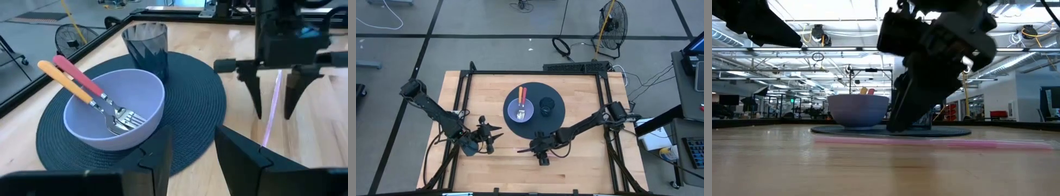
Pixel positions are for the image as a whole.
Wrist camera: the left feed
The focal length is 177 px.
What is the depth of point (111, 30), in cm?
61.3
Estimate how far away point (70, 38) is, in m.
1.595
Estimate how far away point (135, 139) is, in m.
0.226
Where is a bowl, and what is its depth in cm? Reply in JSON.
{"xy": [133, 91], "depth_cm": 31.4}
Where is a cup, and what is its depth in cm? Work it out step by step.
Pixel: (145, 46)
Endpoints: (129, 53), (167, 53)
Size in pixels = 167 - 129 = 38 px
Actual size ≈ 7.4 cm
Distance = focal length * actual size / size in pixels = 177 * 7.4 / 38 = 34.5 cm
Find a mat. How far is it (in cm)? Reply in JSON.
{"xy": [195, 109], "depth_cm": 32.2}
